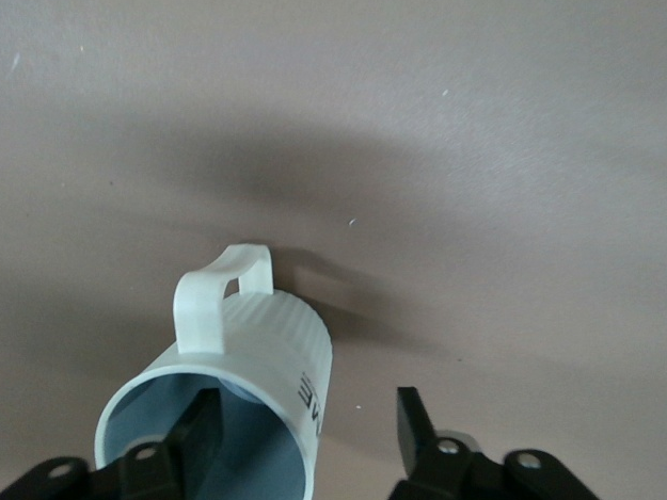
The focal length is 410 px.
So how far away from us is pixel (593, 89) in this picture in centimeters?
19.6 cm.
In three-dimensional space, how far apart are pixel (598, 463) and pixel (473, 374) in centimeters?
9.4 cm.
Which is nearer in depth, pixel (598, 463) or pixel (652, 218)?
Pixel (652, 218).
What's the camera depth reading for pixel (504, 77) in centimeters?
19.9 cm.
